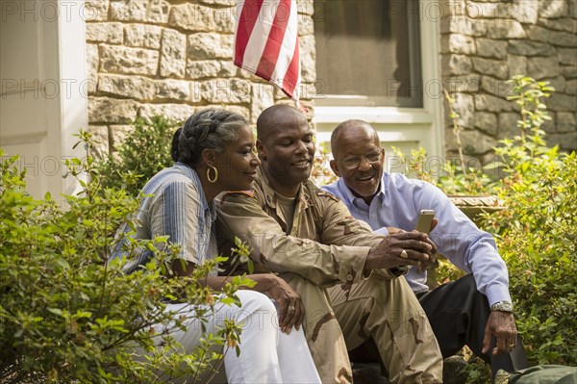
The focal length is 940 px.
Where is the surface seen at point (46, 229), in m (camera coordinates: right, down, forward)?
(-0.71, 0.11, 2.75)

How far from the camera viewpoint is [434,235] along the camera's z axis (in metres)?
4.22

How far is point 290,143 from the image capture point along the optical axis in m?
4.00

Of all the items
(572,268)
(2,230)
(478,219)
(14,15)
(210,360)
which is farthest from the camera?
(14,15)

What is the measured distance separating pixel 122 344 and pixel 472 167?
5260 mm

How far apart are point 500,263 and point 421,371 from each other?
67cm

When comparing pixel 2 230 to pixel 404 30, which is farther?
pixel 404 30

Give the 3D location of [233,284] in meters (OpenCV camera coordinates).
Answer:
(-0.17, 0.28, 2.87)

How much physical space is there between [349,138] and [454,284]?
833 mm

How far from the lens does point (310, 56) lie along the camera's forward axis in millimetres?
7004

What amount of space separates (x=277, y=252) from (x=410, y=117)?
14.4 ft

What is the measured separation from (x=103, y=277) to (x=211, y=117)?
1.13 m

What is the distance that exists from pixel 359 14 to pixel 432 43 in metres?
0.69

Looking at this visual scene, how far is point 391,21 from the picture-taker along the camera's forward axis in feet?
26.0

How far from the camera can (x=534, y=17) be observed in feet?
27.3

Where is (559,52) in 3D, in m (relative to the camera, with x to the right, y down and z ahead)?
(2.45, -1.26, 8.48)

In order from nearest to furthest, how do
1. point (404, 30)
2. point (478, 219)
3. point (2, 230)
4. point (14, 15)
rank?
point (2, 230) < point (478, 219) < point (14, 15) < point (404, 30)

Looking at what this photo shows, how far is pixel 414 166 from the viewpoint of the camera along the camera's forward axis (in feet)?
21.3

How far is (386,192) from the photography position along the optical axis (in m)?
4.39

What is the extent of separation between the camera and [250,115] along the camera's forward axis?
6.62 m

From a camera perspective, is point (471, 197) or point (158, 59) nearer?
point (471, 197)

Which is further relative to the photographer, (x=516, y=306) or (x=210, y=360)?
(x=516, y=306)

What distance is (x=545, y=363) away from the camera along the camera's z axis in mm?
4082
